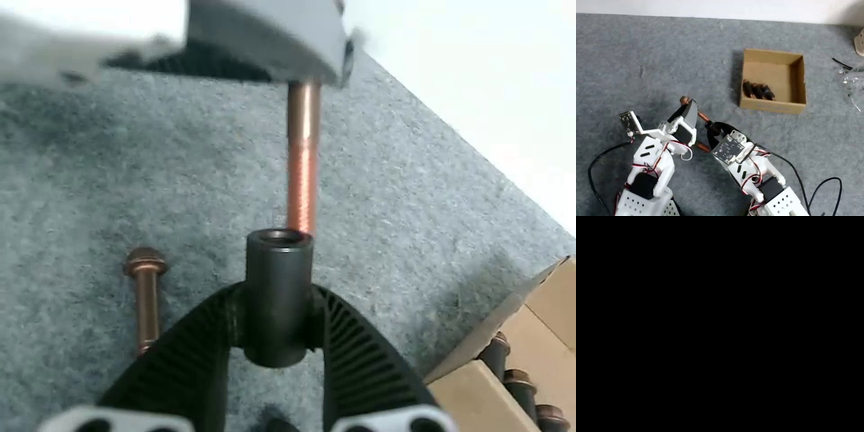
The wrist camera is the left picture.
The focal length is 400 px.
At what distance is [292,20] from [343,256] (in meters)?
0.192

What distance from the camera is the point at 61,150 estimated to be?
21.7 cm

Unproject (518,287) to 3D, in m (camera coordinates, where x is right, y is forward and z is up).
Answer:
(0.157, 0.292, -0.051)

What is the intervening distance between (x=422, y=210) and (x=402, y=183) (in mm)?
27

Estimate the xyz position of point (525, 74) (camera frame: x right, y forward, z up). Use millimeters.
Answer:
(203, 366, 128)

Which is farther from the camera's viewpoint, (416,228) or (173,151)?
(416,228)

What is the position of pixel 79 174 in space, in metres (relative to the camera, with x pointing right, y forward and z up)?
(-0.115, 0.213, 0.022)

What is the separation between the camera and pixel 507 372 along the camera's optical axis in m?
0.231

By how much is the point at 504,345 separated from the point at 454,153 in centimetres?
21.2

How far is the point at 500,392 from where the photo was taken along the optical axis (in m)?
0.172

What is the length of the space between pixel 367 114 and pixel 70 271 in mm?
277

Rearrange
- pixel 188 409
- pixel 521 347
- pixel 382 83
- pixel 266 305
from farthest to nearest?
pixel 382 83
pixel 521 347
pixel 266 305
pixel 188 409

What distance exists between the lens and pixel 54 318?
0.550 feet

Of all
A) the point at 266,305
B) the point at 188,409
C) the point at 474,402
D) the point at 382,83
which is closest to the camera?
the point at 188,409

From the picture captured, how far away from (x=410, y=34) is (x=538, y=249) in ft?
0.791

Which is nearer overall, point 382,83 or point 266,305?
point 266,305

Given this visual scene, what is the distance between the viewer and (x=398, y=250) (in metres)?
0.276

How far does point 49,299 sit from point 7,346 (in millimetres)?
23

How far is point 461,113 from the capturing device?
414mm

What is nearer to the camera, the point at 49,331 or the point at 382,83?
the point at 49,331

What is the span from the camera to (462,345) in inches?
9.22

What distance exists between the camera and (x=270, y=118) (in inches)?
12.10

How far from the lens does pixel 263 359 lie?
0.113 m
